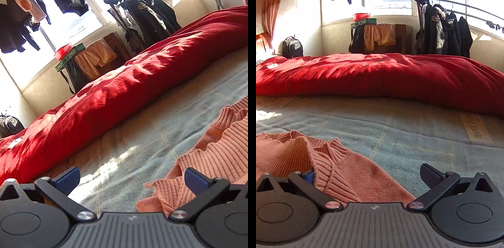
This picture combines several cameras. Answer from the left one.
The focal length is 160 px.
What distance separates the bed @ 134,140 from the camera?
around 35.8cm
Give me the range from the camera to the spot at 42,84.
around 203.4cm
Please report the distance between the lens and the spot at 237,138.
around 17.0cm
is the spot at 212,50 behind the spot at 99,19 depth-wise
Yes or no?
no
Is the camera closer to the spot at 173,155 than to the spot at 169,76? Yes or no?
yes
